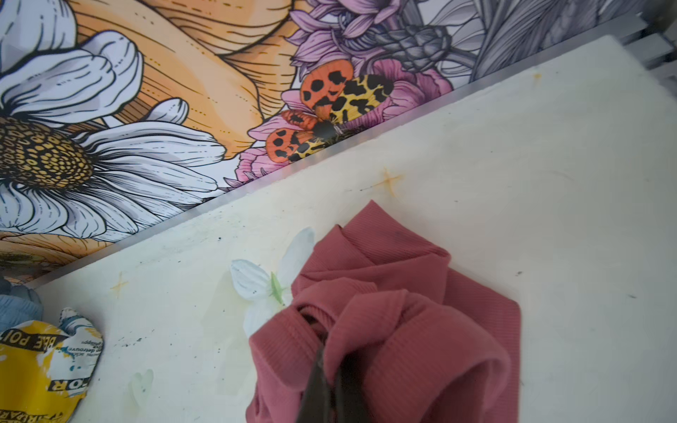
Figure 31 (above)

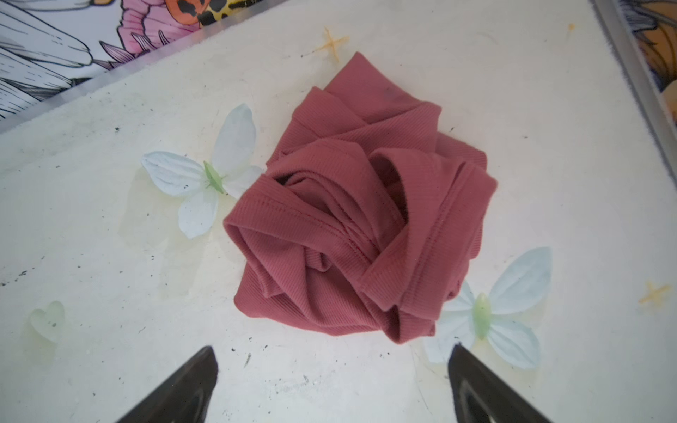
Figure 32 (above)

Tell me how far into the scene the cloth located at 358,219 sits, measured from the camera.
roughly 13.0 centimeters
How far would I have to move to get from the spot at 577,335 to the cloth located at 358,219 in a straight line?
roughly 19.2 centimeters
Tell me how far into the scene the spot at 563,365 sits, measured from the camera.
roughly 17.6 centimeters
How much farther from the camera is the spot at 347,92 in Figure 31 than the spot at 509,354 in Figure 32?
5.1 centimeters
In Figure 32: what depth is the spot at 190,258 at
roughly 20.1 centimeters
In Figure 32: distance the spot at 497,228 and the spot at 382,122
roughly 12.0 centimeters
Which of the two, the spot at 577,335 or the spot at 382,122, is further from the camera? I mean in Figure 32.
the spot at 577,335
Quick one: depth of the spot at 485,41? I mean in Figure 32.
roughly 19.3 centimeters
